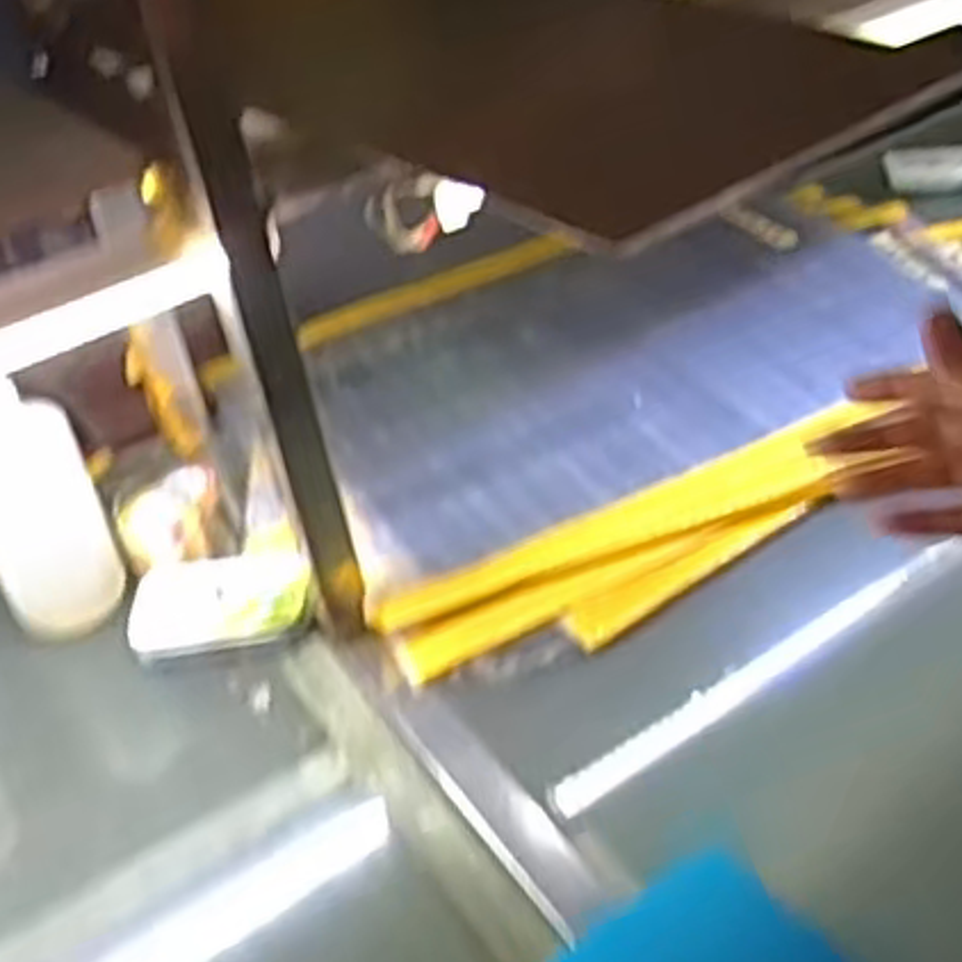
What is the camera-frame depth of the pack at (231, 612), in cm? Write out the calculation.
Edge pixels: (126, 618), (314, 590)
Physical size across the line of sight: about 12.2 cm
Size in pixels = sqrt((314 - 126)^2 + (618 - 590)^2) = 190 px
Focal length: about 1280 px
Depth = focal length * physical size / size in pixels = 1280 * 12.2 / 190 = 82.2 cm
